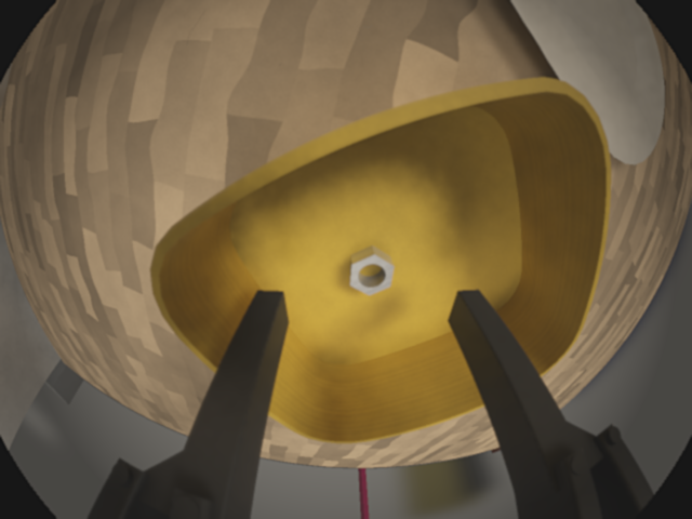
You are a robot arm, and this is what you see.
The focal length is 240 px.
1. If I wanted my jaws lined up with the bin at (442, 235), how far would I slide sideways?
right: 3.1 centimetres
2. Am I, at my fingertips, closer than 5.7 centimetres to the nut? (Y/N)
Y
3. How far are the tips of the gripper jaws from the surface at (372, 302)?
3.3 centimetres
